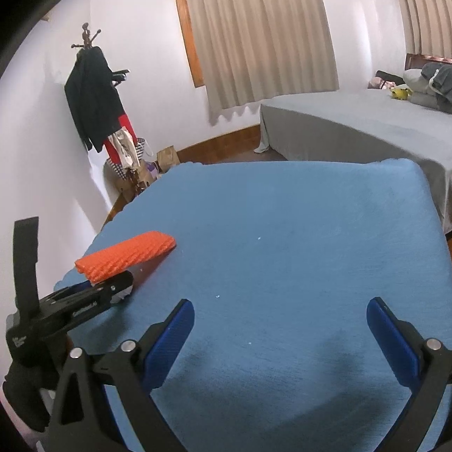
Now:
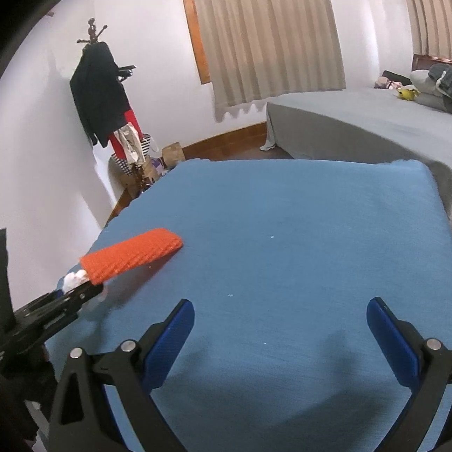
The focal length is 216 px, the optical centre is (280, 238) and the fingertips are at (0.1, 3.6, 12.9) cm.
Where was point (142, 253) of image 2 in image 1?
[136, 254]
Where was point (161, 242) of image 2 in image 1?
[154, 243]
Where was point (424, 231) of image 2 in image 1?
[413, 230]
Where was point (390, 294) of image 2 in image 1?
[386, 294]
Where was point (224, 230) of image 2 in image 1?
[216, 232]
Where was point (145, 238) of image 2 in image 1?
[139, 240]
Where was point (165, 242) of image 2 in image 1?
[159, 244]
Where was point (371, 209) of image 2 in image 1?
[364, 210]
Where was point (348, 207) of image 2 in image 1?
[338, 208]
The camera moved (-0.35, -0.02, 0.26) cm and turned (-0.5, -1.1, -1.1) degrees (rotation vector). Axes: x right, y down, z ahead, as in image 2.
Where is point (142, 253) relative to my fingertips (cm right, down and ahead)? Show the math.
Same point in image 1: (136, 254)
Lens distortion: too large to triangulate
Depth: about 20.6 cm
Right of the camera: about -15.5 cm
Down from the camera: about 1.7 cm
From the fingertips = (right, down, depth) - fingertips = (-15.5, 1.7, 20.6) - (0.1, 3.6, 12.9) = (-15.6, -1.9, 7.7) cm
Between the fingers? no
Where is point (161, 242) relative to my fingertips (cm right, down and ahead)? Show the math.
Same point in image 1: (154, 243)
Lens distortion: too large to triangulate
Depth: about 23.4 cm
Right of the camera: about -14.6 cm
Down from the camera: about 0.5 cm
From the fingertips = (right, down, depth) - fingertips = (-14.6, 0.5, 23.4) - (0.1, 3.6, 12.9) = (-14.7, -3.1, 10.5) cm
Between the fingers? no
